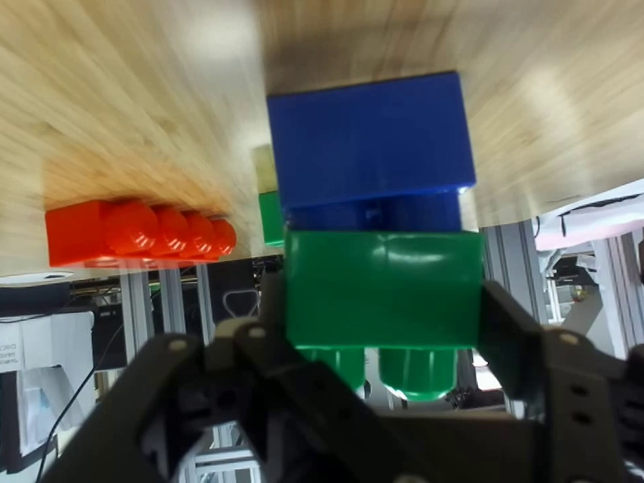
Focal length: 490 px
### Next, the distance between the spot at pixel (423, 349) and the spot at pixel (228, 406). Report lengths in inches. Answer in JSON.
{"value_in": 2.6}

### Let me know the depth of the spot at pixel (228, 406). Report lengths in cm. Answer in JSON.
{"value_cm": 11.6}

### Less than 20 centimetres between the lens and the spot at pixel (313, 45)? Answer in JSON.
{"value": true}

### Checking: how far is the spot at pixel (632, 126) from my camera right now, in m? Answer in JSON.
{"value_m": 0.264}

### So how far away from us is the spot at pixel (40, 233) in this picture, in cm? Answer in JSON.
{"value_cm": 33.1}

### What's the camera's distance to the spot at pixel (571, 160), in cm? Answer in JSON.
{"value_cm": 33.6}

